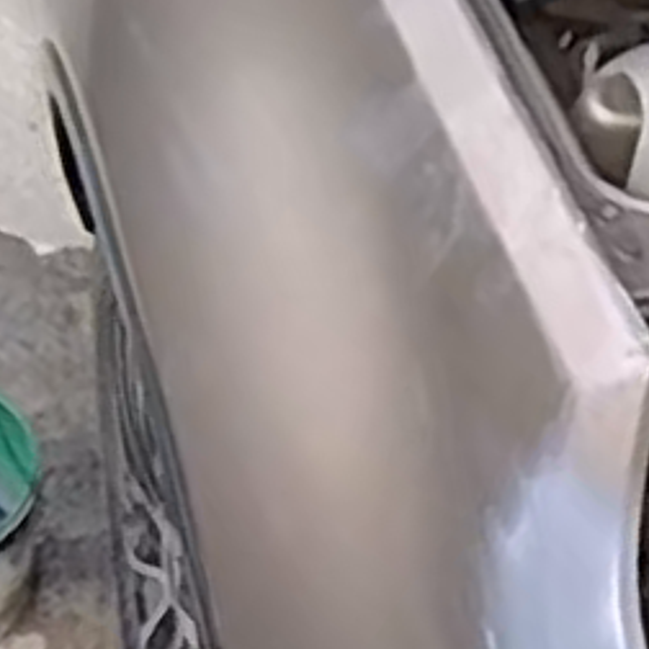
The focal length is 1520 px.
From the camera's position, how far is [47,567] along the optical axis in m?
1.634

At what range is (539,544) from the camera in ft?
2.299

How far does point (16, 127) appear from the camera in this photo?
2.084 m

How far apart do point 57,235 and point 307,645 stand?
116.2 centimetres

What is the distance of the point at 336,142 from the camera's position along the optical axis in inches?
32.60

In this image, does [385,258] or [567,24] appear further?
[567,24]

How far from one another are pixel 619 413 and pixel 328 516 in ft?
0.642

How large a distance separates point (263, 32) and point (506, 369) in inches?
11.44

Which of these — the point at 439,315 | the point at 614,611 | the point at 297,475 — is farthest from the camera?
the point at 297,475

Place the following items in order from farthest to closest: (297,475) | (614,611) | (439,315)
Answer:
(297,475), (439,315), (614,611)

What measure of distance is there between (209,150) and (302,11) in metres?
0.111

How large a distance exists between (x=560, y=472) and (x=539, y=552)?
0.133 feet

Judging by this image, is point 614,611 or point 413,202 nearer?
point 614,611

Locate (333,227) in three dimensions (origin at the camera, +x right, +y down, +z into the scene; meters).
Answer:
(0.005, -0.052, 0.827)

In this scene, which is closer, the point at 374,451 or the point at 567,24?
the point at 374,451

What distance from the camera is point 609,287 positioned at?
27.07 inches

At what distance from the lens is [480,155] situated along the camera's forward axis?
73.4cm

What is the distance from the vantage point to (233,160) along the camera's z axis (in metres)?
0.908

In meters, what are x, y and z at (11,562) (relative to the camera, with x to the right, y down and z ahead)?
(-0.311, 0.237, 1.482)

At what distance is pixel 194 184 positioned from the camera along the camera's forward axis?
3.079 ft

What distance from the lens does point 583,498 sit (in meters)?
0.683

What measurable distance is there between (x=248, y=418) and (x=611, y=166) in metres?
0.243

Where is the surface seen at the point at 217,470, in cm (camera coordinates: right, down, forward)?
(-6.2, 8.4, 87.2)
